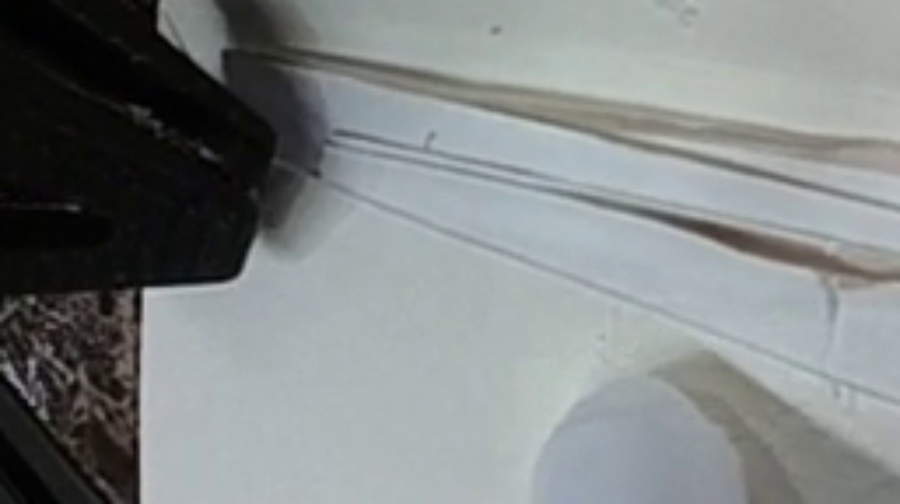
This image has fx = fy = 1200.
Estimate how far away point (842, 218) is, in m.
0.111
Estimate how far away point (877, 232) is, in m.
0.110
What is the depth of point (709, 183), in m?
0.117
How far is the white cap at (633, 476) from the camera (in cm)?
11.4
